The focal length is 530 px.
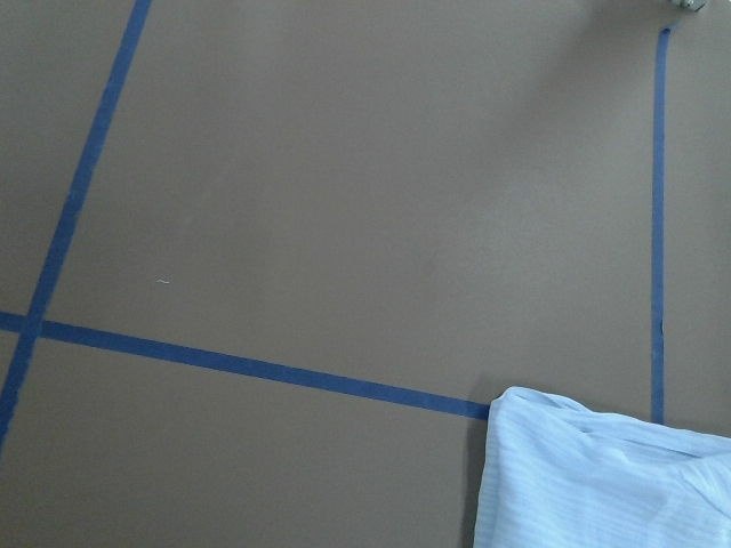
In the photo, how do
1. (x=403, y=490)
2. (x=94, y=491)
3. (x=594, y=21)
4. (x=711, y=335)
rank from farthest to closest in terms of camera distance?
1. (x=594, y=21)
2. (x=711, y=335)
3. (x=403, y=490)
4. (x=94, y=491)

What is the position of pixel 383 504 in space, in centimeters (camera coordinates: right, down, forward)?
(1.0, 13.4, 31.4)

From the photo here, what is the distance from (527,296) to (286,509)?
0.678ft

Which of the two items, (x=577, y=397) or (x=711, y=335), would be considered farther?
(x=711, y=335)

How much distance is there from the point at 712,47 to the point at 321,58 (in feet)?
1.133

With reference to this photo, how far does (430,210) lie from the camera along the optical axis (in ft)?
1.201

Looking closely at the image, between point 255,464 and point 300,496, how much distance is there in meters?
0.032

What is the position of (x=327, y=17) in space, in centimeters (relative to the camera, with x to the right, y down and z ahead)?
(-2.8, -18.9, 38.7)

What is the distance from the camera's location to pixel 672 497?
1.157ft

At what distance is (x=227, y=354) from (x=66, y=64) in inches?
8.39

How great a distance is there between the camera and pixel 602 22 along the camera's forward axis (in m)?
0.439

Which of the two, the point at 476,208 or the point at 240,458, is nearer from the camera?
the point at 240,458

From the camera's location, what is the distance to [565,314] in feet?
1.209

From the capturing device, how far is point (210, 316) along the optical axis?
0.320m

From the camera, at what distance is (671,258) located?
15.67 inches

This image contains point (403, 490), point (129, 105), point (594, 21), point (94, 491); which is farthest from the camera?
point (594, 21)

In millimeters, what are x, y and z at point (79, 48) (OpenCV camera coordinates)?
(-185, -148, 342)

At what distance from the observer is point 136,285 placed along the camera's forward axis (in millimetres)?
315

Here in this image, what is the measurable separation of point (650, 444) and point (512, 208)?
185 millimetres

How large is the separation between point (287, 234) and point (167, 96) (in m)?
0.121

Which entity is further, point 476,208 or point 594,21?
point 594,21

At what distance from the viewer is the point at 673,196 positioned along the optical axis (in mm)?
412

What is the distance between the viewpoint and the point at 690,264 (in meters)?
0.400
